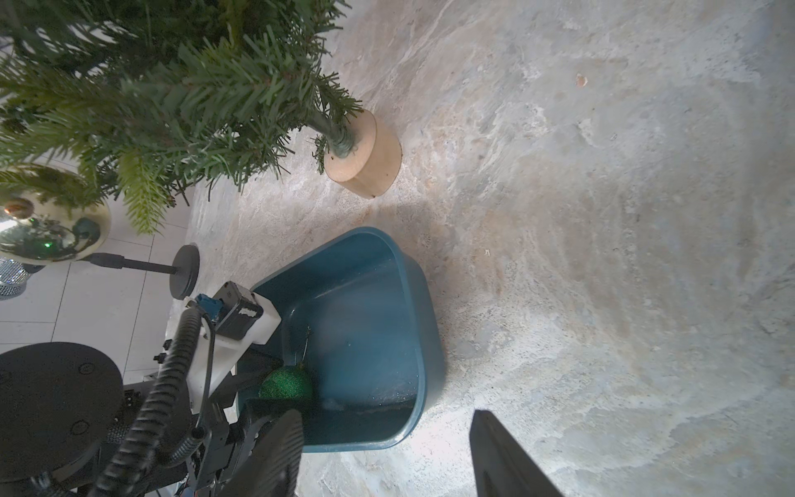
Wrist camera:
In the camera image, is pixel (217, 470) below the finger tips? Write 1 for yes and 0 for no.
1.
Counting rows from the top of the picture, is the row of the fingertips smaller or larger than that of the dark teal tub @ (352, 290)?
Larger.
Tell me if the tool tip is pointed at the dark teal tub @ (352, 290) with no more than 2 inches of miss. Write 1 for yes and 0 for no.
0
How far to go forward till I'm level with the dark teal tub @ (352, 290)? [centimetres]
21.6 centimetres.
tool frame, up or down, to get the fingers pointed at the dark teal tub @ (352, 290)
Down.
